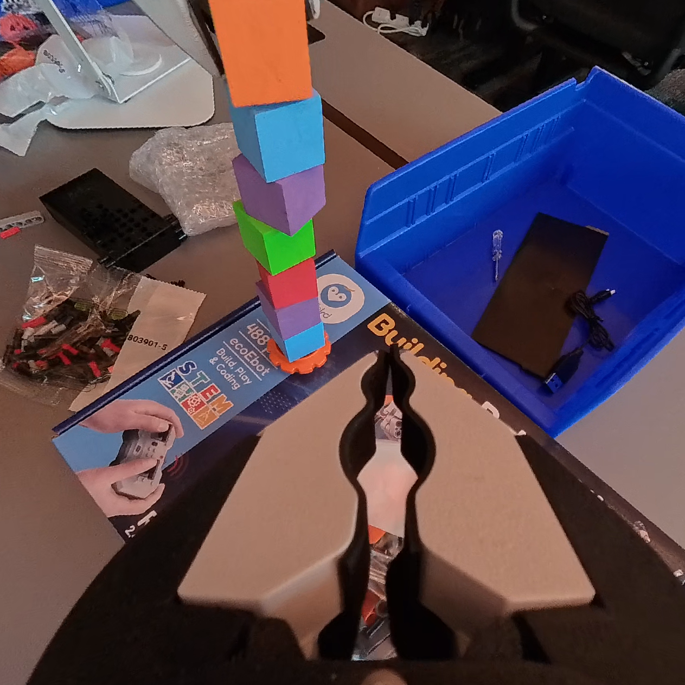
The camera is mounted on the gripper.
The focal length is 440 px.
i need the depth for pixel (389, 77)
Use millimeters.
That's 592 mm.
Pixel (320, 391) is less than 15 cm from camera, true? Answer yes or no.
yes
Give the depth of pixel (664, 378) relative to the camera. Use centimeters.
About 34.6 cm.
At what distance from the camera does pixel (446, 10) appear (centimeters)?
Somewhere near 206.9 cm.
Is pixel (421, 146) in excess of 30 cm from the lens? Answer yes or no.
yes
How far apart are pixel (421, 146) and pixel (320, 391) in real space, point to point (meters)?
It's about 0.478 m.
